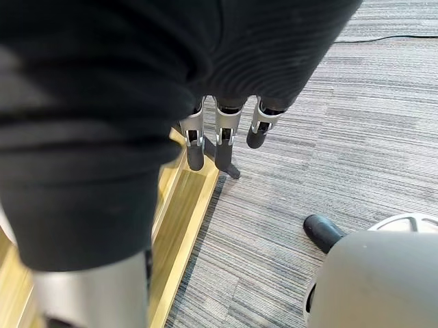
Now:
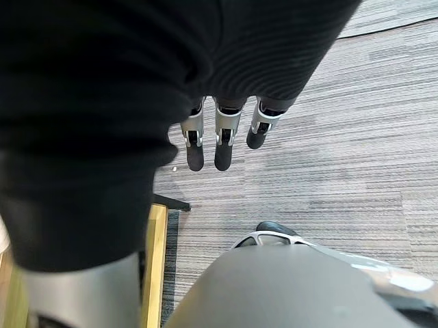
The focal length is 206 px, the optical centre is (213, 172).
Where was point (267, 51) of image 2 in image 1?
on the gripper
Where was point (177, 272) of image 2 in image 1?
[208, 232]
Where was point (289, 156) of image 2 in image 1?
[369, 156]
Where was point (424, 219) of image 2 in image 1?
out of view
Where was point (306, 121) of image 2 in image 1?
[404, 123]
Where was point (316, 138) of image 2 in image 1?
[410, 146]
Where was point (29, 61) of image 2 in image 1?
on the gripper
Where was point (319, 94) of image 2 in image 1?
[430, 98]
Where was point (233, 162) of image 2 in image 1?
[300, 144]
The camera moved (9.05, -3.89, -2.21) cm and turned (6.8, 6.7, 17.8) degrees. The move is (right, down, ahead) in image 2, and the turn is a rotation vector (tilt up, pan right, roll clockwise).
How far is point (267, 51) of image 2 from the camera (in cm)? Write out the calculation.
In image 1: it moves with the camera, so can't triangulate
Depth ≈ 6.0 cm
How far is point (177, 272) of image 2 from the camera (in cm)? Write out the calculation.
In image 1: (208, 232)
Lens distortion: small
Without the rotation = (208, 232) rotated by (-6.8, -6.7, -17.8) degrees = (207, 262)
Parallax in x = 207 − 177 = 30 px
Pixels from centre = 207 − 213 = -6 px
Depth = (focal length × move right − pixels from centre × move ahead) ÷ parallax = (206 × 9.05 − (-6) × (-2.21)) ÷ 30 = (1864.3 − 13.26) ÷ 30 = 1851.04 ÷ 30 = 61.7 cm
